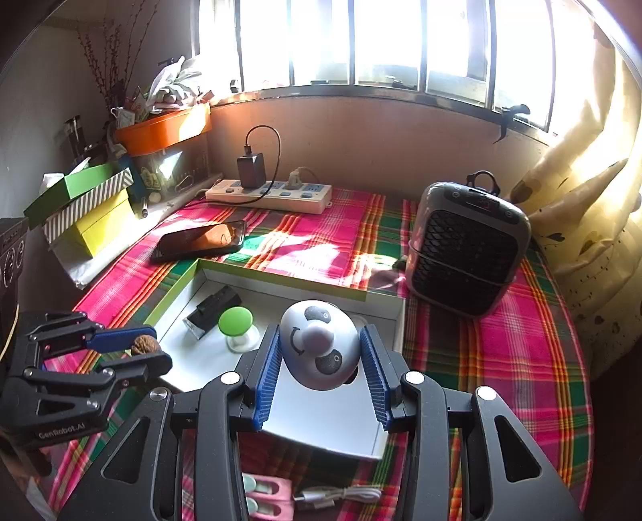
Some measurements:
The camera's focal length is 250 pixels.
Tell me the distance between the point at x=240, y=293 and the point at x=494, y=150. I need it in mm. 501 mm.
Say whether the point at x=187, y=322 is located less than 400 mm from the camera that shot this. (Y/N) Y.
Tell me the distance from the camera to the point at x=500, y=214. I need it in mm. 167 mm.
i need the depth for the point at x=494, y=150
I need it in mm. 343 mm.
